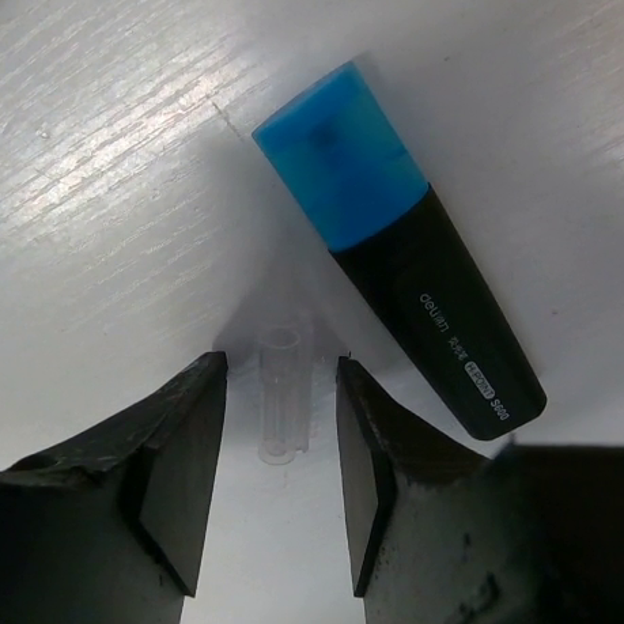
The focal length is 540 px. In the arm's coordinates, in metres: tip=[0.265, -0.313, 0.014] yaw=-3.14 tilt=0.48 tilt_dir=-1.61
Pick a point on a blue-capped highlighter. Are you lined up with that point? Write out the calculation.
Blue-capped highlighter: at (331, 144)
Where the gripper would land: (277, 363)
Gap right in the image ≈ 0.012 m
Gap up in the image ≈ 0.061 m
Image right, in the arm's axes = (cos(yaw), sin(yaw)) = (cos(-3.14), sin(-3.14)) = (-1.000, -0.002)
Image up, in the arm's axes = (-sin(yaw), cos(yaw)) = (0.002, -1.000)
Move = gap right * image right + gap up * image up = 0.012 * (-1.000, -0.002) + 0.061 * (0.002, -1.000) = (-0.012, -0.061) m
Goal = tip + move = (0.265, -0.313) + (-0.012, -0.061) = (0.253, -0.374) m
Distance to move = sqrt((-0.012)^2 + (-0.061)^2) = 0.062 m
Lined up (within 0.02 m)? 0.062 >= 0.02, so no
